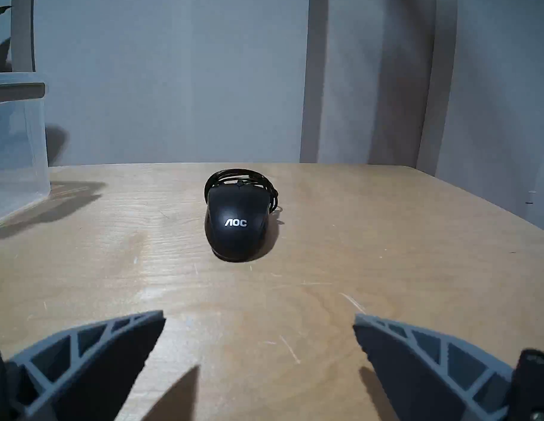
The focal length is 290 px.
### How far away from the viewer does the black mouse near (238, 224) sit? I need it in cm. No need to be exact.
roughly 23 cm

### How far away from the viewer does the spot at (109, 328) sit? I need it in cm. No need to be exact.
roughly 8 cm

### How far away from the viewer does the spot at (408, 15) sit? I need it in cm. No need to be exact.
roughly 147 cm

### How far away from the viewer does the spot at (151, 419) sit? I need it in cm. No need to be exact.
roughly 10 cm

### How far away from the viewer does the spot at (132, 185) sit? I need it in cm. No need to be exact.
roughly 43 cm

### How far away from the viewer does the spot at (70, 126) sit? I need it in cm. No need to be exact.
roughly 134 cm

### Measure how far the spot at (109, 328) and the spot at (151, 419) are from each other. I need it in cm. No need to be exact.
roughly 5 cm

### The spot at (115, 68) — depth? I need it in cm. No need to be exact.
roughly 130 cm

